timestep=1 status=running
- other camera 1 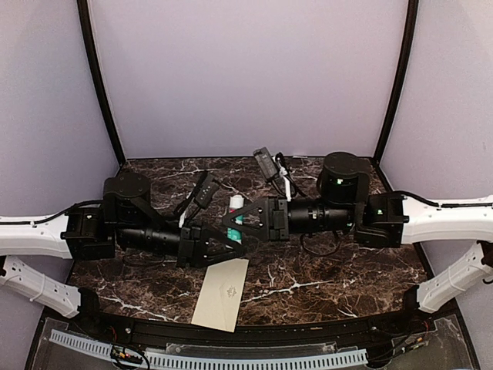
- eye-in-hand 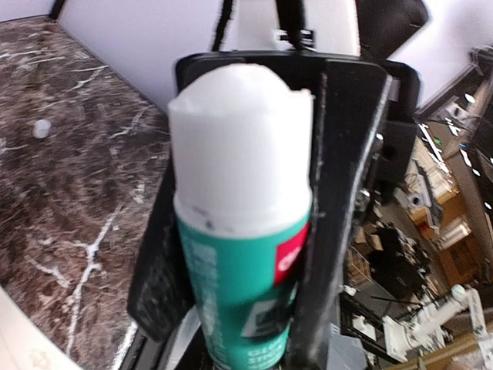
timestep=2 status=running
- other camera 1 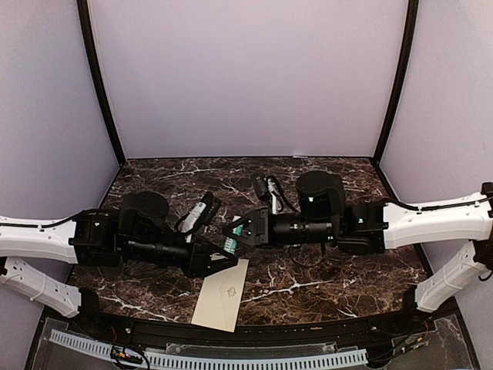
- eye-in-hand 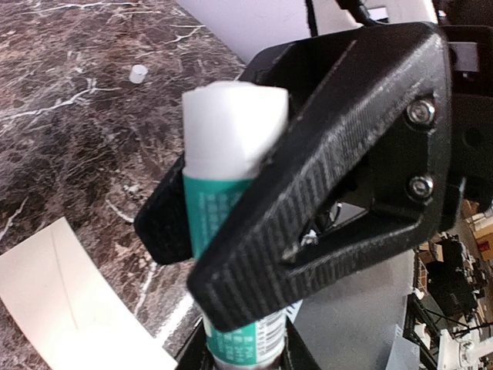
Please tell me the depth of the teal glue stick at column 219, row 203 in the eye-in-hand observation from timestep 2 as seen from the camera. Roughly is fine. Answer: about 2 inches
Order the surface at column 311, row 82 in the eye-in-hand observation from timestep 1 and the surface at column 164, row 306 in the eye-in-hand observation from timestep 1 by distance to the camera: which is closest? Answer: the surface at column 164, row 306 in the eye-in-hand observation from timestep 1
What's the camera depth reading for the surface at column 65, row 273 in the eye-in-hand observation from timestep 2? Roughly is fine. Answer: about 9 inches
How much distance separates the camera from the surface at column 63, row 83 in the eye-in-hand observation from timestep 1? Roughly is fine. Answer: about 18 inches
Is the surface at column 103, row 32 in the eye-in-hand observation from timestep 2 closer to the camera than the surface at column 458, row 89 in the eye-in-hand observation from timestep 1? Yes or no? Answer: yes
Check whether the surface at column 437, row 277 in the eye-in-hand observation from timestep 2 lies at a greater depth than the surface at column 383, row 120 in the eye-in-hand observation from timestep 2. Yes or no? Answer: yes
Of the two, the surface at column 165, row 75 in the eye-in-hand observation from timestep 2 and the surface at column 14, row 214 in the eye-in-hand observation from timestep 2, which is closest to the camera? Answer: the surface at column 14, row 214 in the eye-in-hand observation from timestep 2
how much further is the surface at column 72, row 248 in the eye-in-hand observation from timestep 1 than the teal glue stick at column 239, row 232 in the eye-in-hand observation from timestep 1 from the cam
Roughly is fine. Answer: about 10 inches
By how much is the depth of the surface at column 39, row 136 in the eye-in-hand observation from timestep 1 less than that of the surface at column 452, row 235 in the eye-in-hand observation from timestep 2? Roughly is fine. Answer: 95 inches
